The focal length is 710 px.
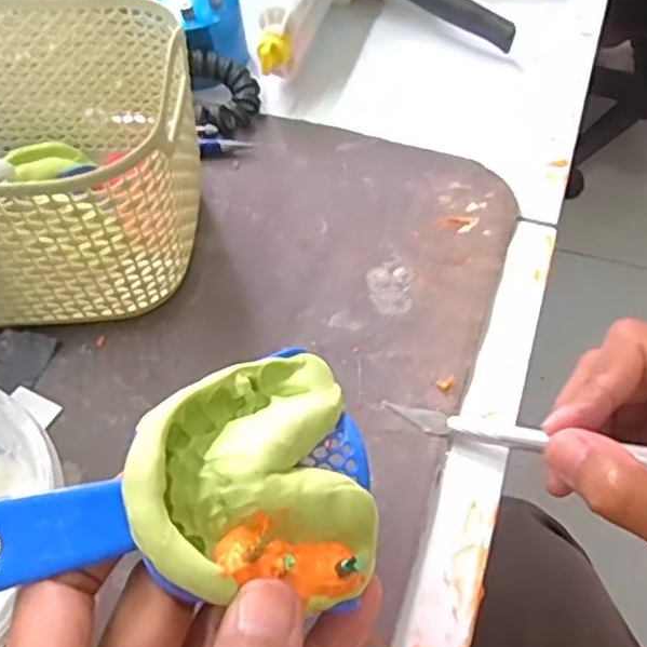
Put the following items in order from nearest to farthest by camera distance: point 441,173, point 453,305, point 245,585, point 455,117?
1. point 245,585
2. point 453,305
3. point 441,173
4. point 455,117

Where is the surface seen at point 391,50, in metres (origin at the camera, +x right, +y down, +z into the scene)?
(0.040, -0.162, 0.414)

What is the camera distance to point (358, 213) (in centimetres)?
33.2

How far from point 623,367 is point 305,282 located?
5.37 inches

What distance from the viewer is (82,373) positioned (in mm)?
284

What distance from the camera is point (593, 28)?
1.364 feet

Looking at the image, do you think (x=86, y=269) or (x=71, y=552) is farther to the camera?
(x=86, y=269)

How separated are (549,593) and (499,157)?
0.774 ft

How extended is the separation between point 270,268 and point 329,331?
45mm

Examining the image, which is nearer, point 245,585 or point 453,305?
point 245,585

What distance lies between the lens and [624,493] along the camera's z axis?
0.214 metres

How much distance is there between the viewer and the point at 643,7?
111.8cm

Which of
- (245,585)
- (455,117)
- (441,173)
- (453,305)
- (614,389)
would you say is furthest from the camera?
(455,117)

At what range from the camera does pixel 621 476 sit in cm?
21.5

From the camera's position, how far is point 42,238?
0.246 meters

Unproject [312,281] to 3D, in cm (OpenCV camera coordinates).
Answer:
(-0.4, -1.8, 30.7)

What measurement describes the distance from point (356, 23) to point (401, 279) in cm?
21.0

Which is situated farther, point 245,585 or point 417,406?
point 417,406

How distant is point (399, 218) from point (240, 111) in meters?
0.104

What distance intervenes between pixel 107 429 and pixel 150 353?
1.37 inches

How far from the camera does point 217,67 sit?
373 millimetres

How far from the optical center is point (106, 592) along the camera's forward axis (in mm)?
193

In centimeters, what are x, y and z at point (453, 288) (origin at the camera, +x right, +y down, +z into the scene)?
(5.5, -1.5, 29.9)
